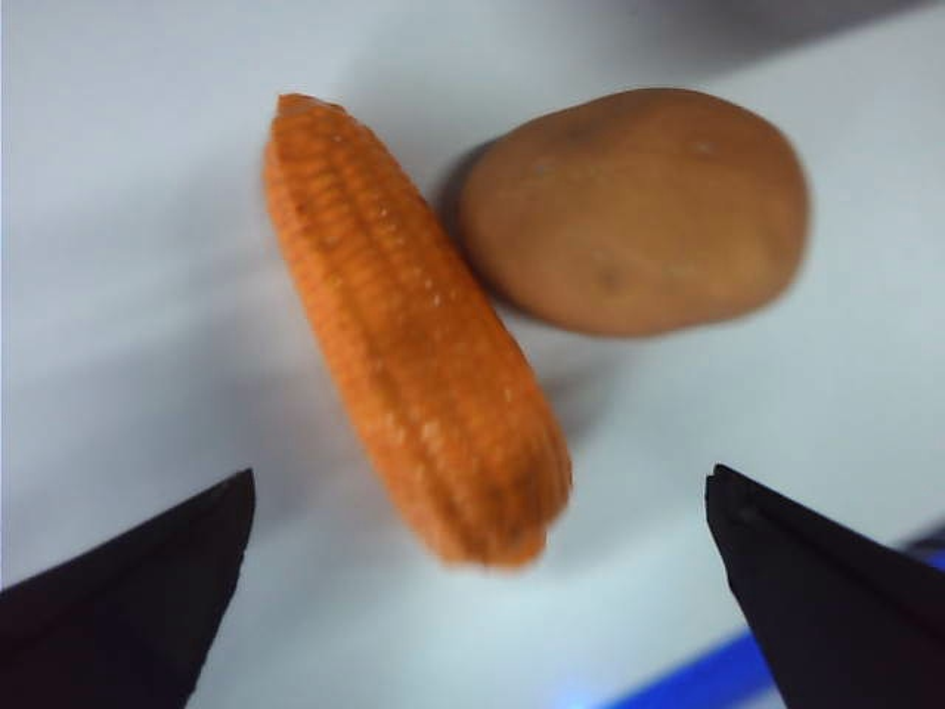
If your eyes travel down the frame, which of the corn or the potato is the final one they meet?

The corn

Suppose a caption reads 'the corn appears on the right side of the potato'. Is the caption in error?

Yes

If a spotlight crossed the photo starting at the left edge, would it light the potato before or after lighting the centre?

After

